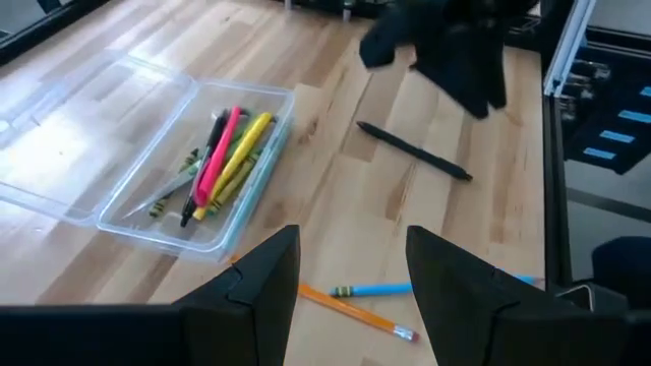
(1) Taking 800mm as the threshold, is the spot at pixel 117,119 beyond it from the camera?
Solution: No.
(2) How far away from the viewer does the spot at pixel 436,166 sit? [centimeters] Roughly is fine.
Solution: The depth is 36cm.
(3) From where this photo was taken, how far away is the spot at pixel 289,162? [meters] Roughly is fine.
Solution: Estimated at 0.37m.
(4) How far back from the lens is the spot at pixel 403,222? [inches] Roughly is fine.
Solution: Approximately 13in.
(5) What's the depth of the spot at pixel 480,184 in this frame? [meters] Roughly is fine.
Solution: It's about 0.35m away.
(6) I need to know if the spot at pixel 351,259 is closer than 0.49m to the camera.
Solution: Yes.
